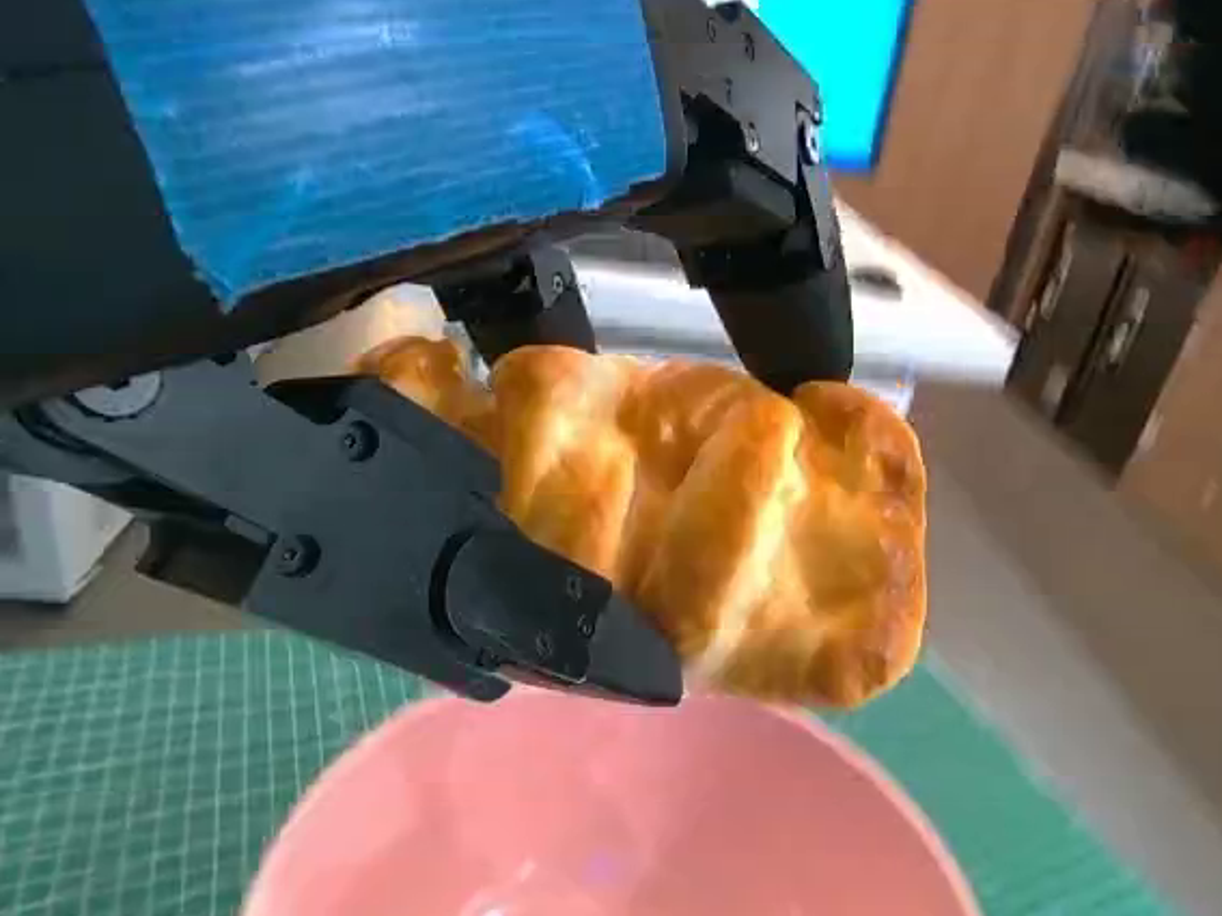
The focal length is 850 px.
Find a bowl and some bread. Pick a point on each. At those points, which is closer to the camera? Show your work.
Bowl: at (548, 815), depth ≈ 31.1 cm
Bread: at (748, 514), depth ≈ 13.5 cm
Comparison: 13.5 < 31.1
Closer to the camera: bread
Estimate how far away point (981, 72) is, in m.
3.11
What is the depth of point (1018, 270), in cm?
324.5
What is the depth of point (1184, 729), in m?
1.70
